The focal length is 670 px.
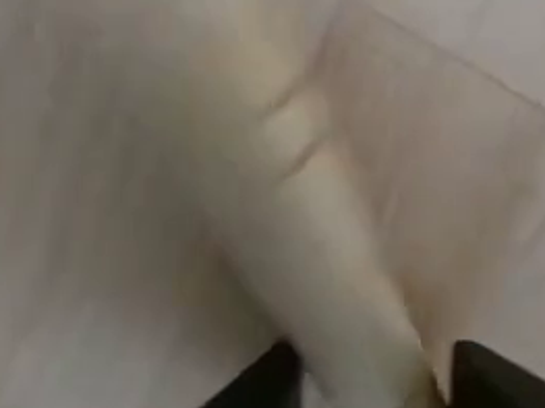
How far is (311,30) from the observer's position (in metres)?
0.090

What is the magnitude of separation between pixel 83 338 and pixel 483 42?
0.250 ft

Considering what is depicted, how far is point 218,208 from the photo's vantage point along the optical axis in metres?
0.090

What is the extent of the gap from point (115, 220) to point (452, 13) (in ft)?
0.188

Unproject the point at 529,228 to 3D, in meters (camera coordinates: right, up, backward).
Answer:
(0.046, -0.004, -0.116)

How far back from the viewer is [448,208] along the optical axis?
0.364 ft

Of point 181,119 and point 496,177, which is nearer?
point 181,119

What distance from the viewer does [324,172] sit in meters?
0.090

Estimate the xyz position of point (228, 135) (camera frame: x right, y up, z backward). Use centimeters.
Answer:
(-0.5, 0.8, -8.6)

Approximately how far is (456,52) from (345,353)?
48 millimetres

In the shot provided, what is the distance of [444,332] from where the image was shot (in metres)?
0.120

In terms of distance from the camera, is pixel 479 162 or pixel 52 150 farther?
pixel 479 162

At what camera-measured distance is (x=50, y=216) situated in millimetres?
92

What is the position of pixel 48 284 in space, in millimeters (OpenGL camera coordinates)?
(-32, -12, -98)

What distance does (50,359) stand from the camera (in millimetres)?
103

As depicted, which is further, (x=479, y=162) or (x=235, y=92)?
(x=479, y=162)

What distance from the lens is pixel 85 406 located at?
108 millimetres

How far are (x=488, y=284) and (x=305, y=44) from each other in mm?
57

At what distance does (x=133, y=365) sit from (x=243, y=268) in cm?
2.8

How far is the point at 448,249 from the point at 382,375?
2.9cm

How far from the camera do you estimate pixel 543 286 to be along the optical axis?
12.2cm
